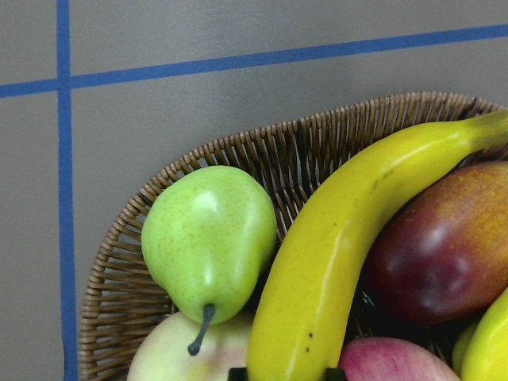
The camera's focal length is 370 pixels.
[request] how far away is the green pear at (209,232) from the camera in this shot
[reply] 17.0 cm or so.
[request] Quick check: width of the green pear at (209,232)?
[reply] roughly 6.6 cm
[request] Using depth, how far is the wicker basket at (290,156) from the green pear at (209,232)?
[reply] Close to 8.4 cm.
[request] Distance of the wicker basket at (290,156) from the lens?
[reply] 23.0 cm.
